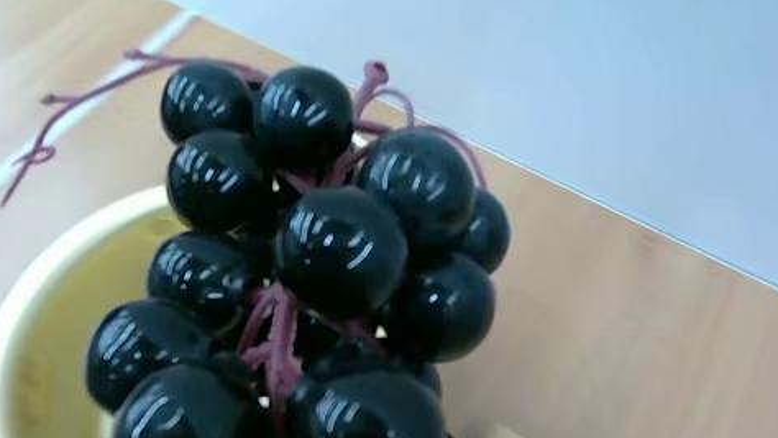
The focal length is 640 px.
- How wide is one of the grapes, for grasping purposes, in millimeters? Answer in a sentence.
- A gripper closing on one of the grapes needs an opening of about 21 millimetres.
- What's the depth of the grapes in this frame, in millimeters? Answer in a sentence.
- The camera is separated from the grapes by 99 millimetres.
